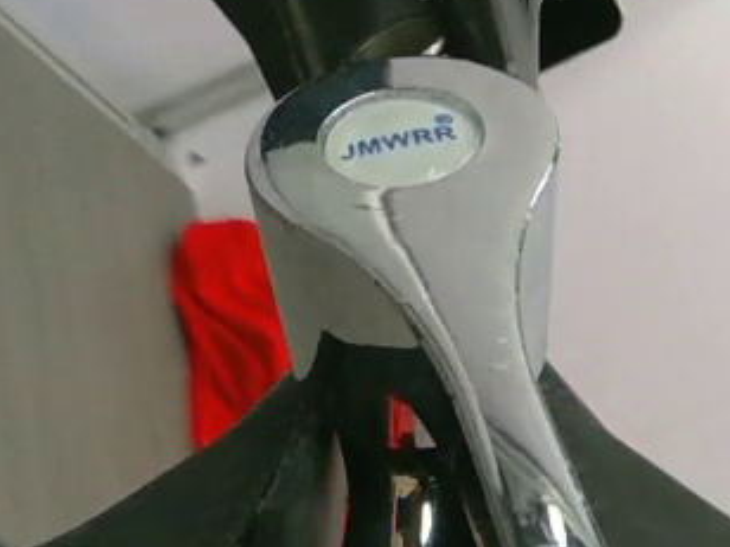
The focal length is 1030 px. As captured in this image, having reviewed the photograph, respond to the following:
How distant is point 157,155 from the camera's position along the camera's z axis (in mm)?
928

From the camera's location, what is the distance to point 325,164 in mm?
100

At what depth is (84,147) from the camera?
2.472 ft

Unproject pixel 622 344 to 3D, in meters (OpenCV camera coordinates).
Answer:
(0.198, 0.054, 0.776)

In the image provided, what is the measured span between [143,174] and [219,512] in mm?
777

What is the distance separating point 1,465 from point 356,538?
451mm

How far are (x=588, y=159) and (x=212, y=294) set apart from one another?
0.324 meters

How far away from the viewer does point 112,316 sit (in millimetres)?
690

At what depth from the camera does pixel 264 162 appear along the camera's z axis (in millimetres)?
103

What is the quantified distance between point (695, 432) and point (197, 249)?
40.3 cm

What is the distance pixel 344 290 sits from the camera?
3.86 inches

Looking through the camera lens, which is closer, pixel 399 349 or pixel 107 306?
pixel 399 349

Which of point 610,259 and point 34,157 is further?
point 610,259

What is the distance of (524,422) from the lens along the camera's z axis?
0.274 feet

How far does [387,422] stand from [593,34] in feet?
0.681

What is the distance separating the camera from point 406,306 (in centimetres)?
9.1

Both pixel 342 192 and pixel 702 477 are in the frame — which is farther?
pixel 702 477

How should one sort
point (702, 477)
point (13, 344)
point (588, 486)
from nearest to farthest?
point (588, 486), point (13, 344), point (702, 477)

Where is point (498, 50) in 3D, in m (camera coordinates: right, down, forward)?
(0.019, -0.031, 0.142)

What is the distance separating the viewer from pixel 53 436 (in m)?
0.564

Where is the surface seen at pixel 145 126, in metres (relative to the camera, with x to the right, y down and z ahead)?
(-0.202, -0.137, 0.966)

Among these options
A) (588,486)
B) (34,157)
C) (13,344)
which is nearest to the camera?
(588,486)
